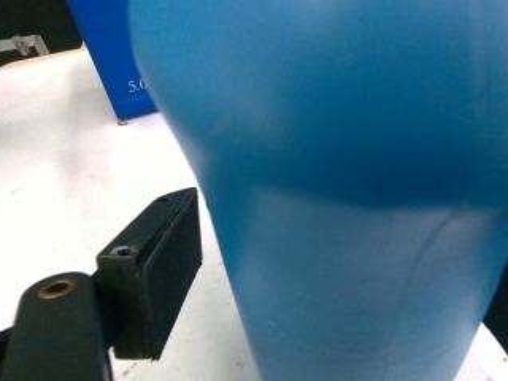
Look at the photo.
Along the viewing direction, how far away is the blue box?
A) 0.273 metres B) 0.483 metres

A

